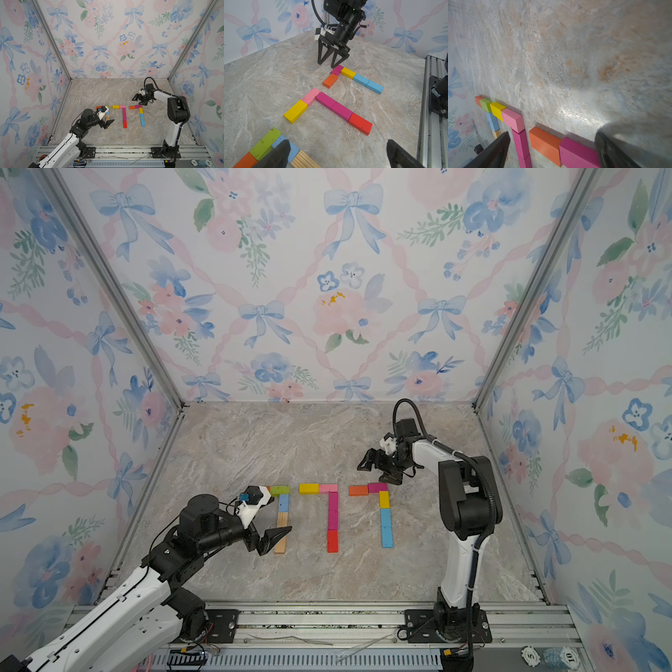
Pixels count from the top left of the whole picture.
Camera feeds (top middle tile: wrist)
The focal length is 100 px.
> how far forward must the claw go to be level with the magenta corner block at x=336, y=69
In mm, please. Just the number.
337
